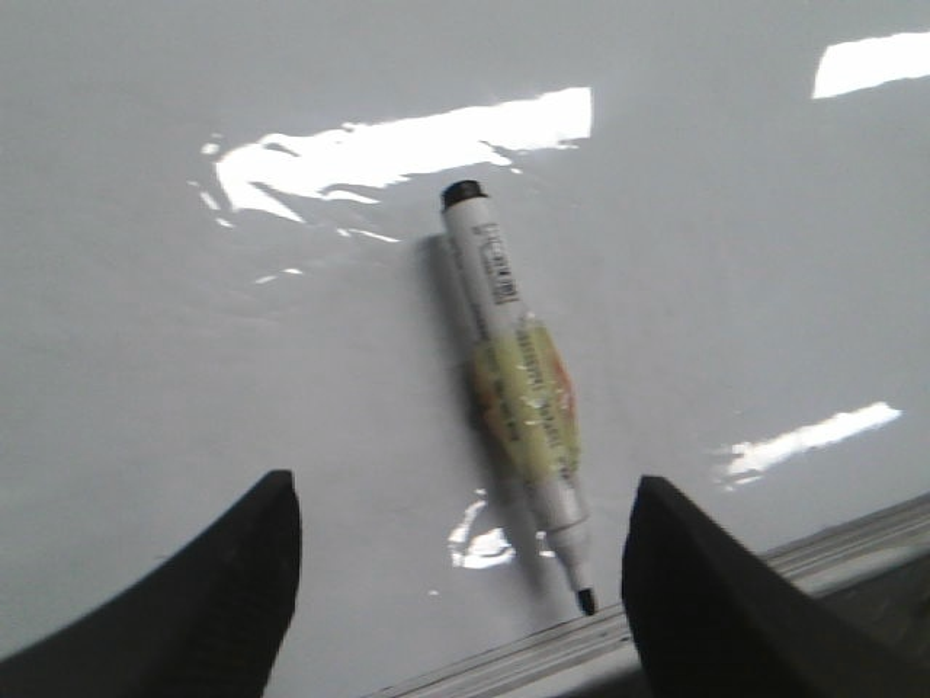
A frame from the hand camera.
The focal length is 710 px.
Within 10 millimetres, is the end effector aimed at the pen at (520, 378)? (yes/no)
no

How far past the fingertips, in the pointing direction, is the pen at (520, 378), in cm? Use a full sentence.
Depth-wise, along the approach, the pen at (520, 378) lies in front of the fingers by 8.7 centimetres.

